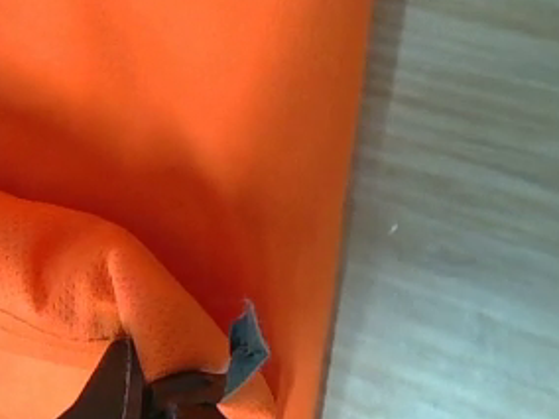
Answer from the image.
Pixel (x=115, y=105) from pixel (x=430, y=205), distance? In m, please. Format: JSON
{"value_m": 0.060}
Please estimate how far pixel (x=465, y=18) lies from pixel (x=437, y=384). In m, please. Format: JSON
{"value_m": 0.073}
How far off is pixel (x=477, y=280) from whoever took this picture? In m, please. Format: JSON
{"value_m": 0.141}
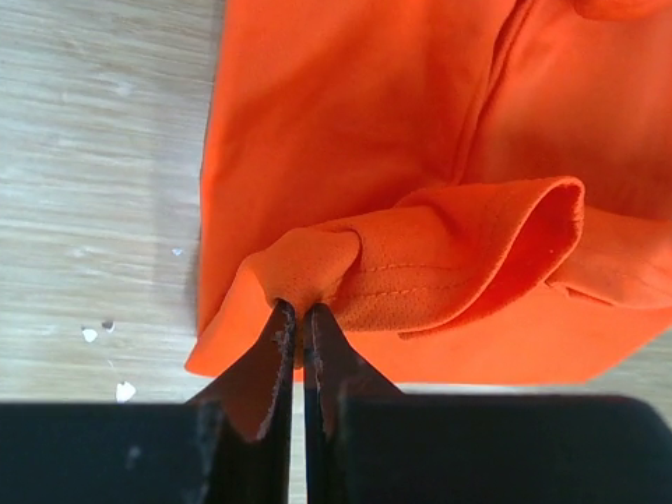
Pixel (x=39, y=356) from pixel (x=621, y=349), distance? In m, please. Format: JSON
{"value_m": 0.287}
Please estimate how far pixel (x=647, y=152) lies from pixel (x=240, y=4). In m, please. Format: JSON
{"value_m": 0.179}
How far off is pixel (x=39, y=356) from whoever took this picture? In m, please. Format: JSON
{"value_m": 0.250}
